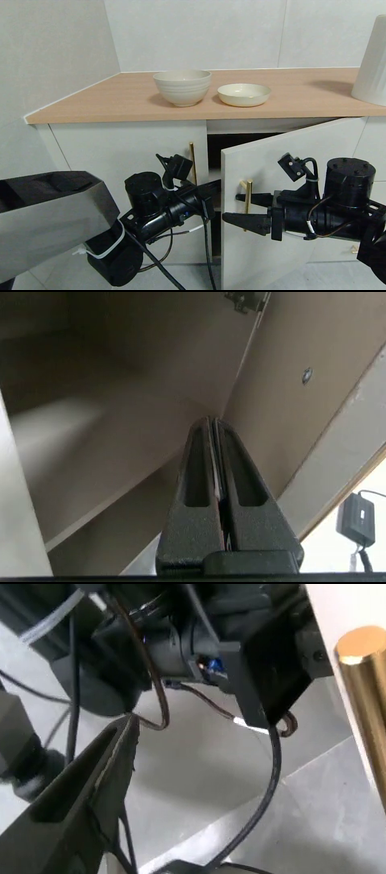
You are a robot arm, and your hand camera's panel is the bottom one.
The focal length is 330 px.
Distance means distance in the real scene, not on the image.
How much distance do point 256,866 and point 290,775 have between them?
0.26 m

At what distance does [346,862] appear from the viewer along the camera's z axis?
0.68 meters

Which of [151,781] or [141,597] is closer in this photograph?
[141,597]

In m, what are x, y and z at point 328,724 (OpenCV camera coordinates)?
(0.327, -0.010, 0.749)

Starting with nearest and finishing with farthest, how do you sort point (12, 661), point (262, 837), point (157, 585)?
1. point (157, 585)
2. point (12, 661)
3. point (262, 837)

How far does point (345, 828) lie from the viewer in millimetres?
720

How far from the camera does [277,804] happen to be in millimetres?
883

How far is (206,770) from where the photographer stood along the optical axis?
31.10 inches

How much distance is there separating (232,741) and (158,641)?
0.53m

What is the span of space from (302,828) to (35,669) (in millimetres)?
680

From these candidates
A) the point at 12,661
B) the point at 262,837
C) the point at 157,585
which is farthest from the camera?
the point at 262,837

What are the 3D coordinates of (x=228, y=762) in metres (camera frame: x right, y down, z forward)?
(0.088, 0.081, 0.780)

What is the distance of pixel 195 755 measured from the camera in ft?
2.47

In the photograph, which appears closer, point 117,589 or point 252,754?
point 117,589

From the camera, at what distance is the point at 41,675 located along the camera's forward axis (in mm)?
607

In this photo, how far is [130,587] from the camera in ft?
0.67

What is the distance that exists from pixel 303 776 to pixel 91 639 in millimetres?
761

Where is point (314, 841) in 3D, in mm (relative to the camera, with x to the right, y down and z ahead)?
(299, 275, 756)

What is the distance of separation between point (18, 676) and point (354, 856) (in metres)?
0.76

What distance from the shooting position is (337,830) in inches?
28.75

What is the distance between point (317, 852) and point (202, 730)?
401 millimetres

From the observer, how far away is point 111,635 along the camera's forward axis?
0.24m

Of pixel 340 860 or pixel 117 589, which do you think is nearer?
pixel 117 589
